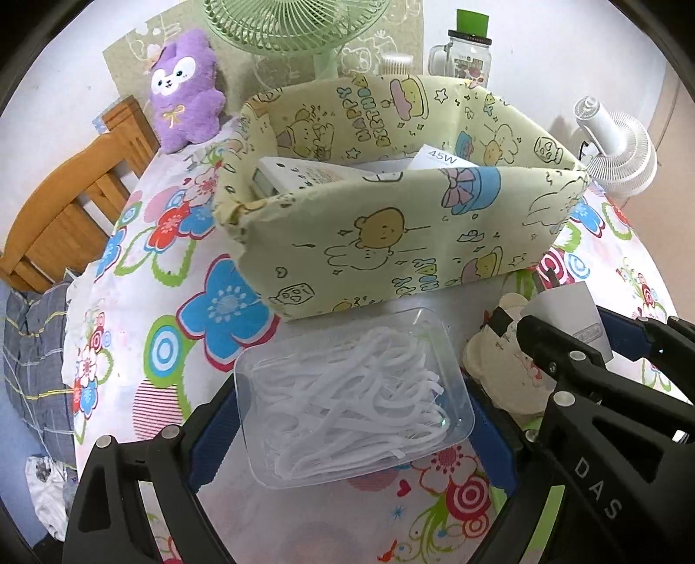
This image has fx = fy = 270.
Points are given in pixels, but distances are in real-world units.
How far do you reckon the spot at pixel [354, 107] is from the spot at pixel [393, 112]? Tell me briefly.

About 35 millimetres apart.

Give me the depth of the spot at pixel [393, 112]. Tell me briefly.

It's about 182 millimetres away.

depth from camera for the spot at pixel [530, 160]
Tell me briefly.

132 millimetres, roughly.

Let me know the depth of the spot at pixel [359, 467]. Tell me briefly.

I'd say 91 millimetres.

Depth reading at the spot at pixel [450, 467]? Tell me briefly.

Somewhere near 123 millimetres.

Tell me the distance from the viewpoint to the spot at pixel [354, 107]. Tell me briefly.

Somewhere near 174 millimetres.

